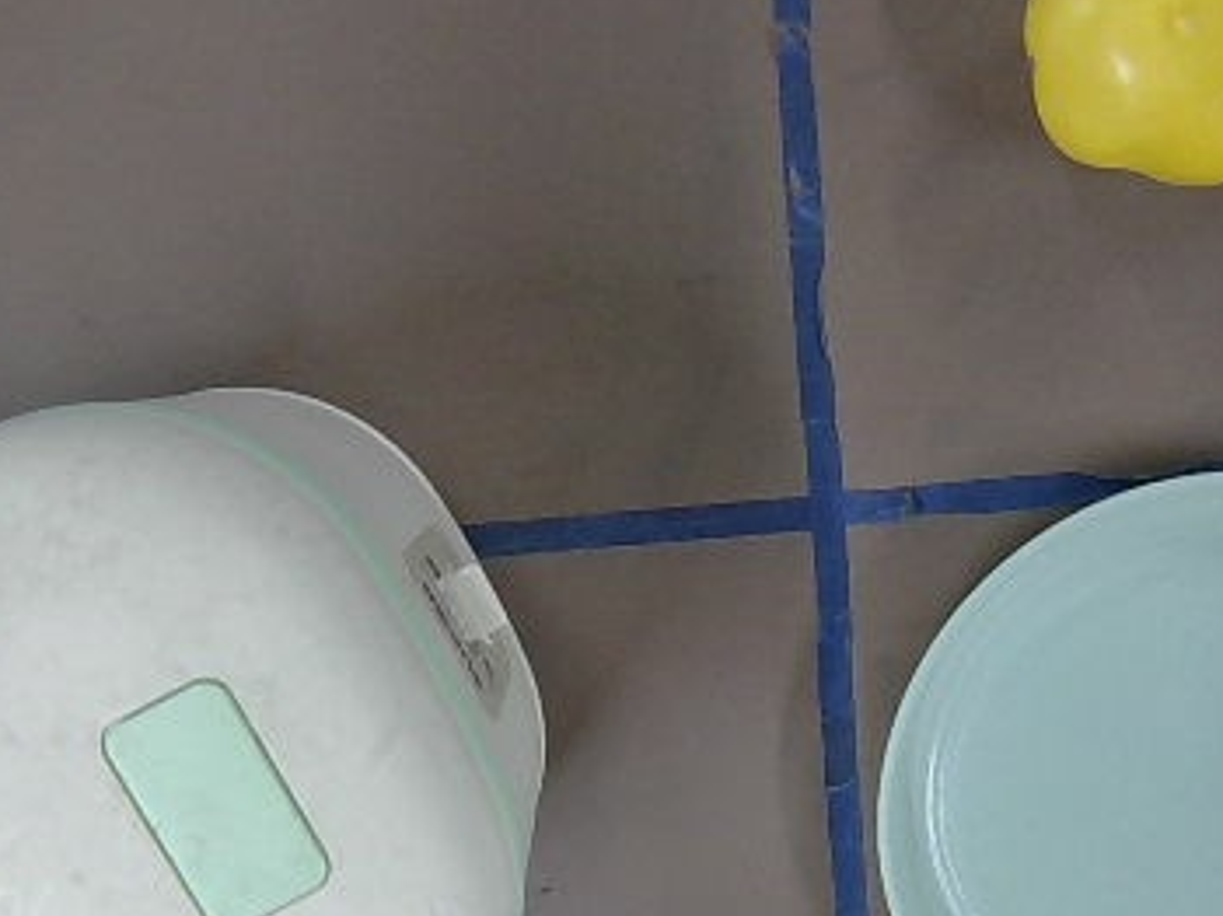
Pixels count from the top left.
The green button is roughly 2.6 centimetres across.
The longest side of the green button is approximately 4.4 centimetres.
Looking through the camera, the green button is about 29.7 centimetres away.
